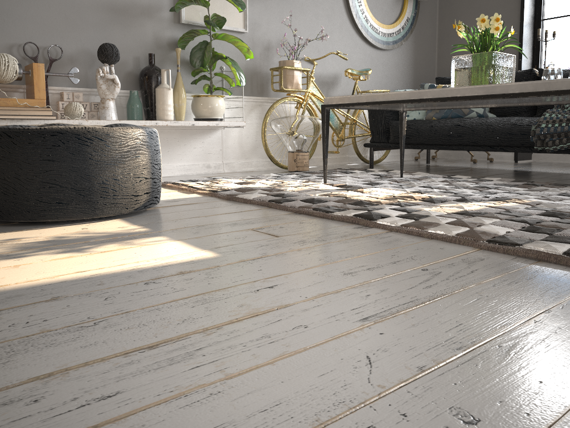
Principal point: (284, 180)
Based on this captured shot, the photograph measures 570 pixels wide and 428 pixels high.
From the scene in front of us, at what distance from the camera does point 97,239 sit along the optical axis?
1.47m

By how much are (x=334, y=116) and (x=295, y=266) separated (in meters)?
3.25

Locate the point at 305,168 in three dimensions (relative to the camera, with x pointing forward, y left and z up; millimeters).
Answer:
(3750, -155, 93)

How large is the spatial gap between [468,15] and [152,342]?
5.31 meters

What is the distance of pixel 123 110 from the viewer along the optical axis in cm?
333

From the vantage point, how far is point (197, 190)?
2.59 m

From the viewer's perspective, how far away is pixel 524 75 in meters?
3.73

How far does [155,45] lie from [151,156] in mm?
1769

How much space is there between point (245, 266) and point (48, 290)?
0.43 metres

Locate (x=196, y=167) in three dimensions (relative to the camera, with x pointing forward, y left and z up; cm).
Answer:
(370, 66, 10)

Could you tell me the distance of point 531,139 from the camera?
10.1 ft

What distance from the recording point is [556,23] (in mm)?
33227

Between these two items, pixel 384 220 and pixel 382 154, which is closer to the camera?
pixel 384 220

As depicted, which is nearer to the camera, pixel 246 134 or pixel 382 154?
pixel 246 134

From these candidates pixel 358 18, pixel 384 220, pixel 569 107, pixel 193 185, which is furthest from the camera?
pixel 358 18

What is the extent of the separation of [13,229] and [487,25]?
7.07 ft

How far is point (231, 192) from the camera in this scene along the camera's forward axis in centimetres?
246

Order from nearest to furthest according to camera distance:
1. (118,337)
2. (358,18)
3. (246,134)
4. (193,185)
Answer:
(118,337)
(193,185)
(246,134)
(358,18)

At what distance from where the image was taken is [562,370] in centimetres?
67

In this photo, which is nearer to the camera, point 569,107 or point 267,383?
point 267,383

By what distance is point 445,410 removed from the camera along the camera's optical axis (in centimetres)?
57

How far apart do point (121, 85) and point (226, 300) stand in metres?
2.70

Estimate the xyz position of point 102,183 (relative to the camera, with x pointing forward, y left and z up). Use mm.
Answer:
(1740, 644, -12)
